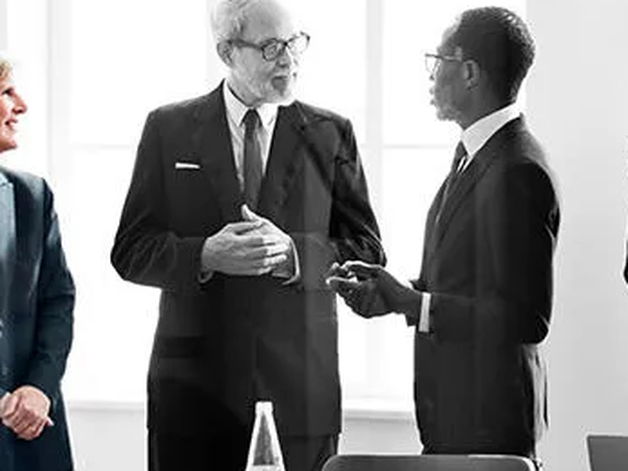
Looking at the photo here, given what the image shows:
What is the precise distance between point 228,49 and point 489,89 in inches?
31.7

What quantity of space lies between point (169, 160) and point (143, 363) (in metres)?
1.58

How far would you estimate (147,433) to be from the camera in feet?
22.4

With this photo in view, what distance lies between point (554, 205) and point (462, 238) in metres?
0.30

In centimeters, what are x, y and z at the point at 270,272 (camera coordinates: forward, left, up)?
(614, 13, -11)

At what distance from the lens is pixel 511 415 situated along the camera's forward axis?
19.2ft

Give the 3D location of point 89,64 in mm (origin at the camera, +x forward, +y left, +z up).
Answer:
(7602, 839, 639)

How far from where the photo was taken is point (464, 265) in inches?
228

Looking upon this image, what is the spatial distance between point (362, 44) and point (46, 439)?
7.86 ft

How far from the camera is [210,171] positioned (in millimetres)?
6093

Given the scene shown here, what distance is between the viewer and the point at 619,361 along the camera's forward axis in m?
6.53

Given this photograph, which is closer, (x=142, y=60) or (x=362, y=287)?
(x=362, y=287)

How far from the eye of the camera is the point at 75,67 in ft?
25.0

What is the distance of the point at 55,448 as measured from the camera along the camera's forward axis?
211 inches

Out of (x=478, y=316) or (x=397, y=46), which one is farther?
(x=397, y=46)

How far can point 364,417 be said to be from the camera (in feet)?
22.9

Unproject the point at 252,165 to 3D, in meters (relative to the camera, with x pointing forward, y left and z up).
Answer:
(6.15, 0.19, 0.21)

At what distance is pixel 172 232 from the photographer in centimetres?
610

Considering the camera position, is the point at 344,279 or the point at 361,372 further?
the point at 361,372

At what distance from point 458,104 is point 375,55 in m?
1.36

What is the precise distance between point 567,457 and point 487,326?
0.97 metres
